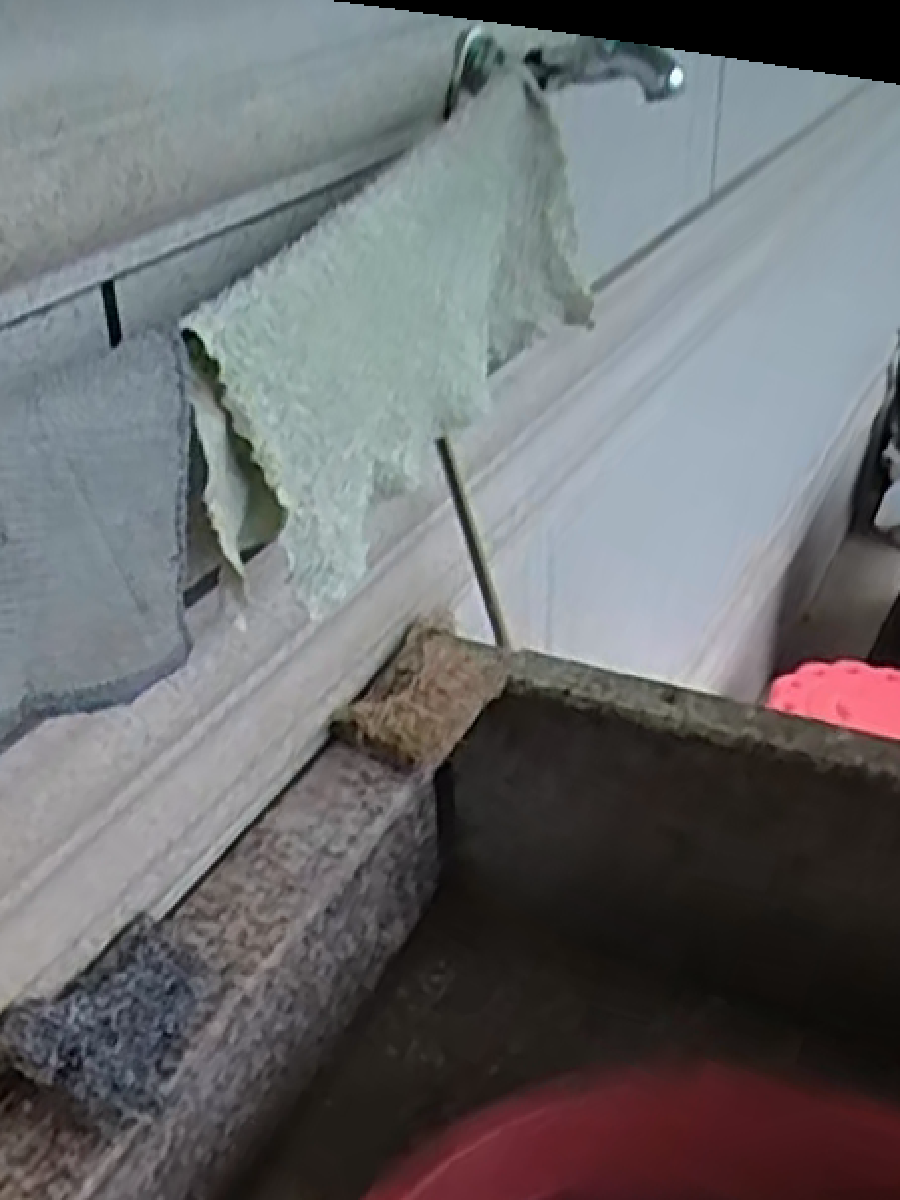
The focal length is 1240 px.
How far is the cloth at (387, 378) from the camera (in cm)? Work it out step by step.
Opposite edges: (202, 499), (574, 207)
True size ≈ 20.9 cm
Apparent size = √((574 - 202)² + (499 - 207)²) = 473 px
Depth = focal length · true size / apparent size = 1240 · 20.9 / 473 = 54.8 cm
